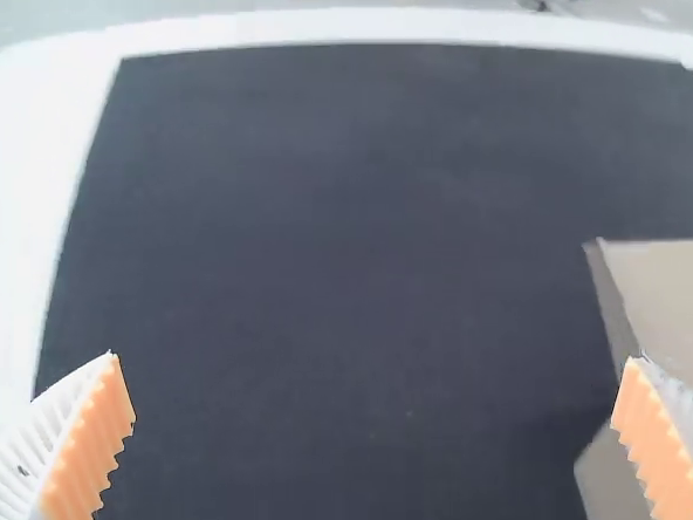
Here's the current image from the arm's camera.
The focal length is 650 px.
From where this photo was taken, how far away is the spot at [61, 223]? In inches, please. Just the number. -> 23.0
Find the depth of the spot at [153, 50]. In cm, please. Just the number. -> 83.9
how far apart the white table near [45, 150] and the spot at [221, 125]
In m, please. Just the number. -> 0.219
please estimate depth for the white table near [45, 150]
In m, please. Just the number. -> 0.669
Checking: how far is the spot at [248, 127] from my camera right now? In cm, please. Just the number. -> 70.6
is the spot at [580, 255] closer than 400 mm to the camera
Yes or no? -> No.
